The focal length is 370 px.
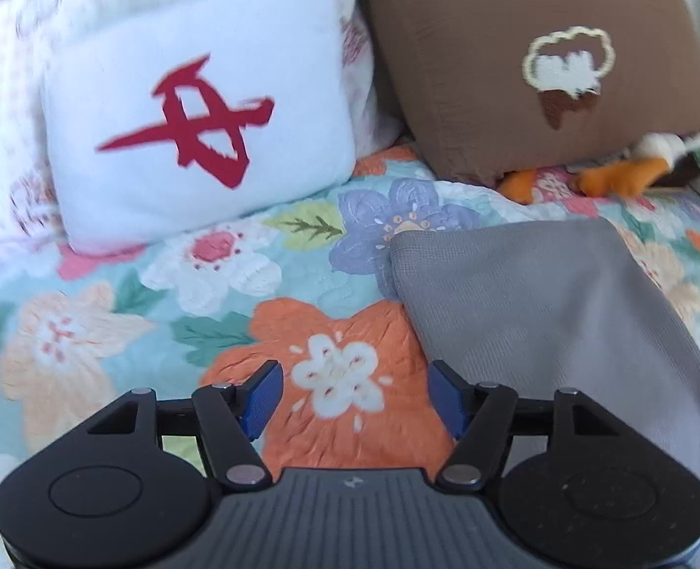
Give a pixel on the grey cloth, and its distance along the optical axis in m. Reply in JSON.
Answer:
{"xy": [558, 317], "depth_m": 0.248}

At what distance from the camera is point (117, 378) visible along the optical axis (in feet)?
0.707

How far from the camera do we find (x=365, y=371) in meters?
0.227

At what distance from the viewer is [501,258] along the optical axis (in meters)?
0.294

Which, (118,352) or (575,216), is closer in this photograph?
(118,352)

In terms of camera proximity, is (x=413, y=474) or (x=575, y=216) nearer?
(x=413, y=474)

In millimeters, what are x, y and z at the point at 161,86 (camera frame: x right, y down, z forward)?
(-173, -181, 269)

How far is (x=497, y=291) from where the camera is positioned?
0.877 ft

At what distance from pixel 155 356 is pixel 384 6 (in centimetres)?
43.8

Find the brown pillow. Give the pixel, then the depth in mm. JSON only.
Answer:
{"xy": [519, 71], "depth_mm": 334}

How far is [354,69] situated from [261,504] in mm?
461

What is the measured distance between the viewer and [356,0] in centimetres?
36.2

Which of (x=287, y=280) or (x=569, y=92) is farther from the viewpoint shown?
(x=569, y=92)

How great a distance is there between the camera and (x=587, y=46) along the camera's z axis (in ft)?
1.022

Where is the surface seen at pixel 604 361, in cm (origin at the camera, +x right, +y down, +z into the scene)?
(18.7, 5.8, 22.0)

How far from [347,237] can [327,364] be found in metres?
0.145

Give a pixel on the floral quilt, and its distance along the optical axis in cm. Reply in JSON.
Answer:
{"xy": [115, 322], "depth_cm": 25.0}

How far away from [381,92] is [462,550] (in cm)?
48.7

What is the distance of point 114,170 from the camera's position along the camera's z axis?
0.285m

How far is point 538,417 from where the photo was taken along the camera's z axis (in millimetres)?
83
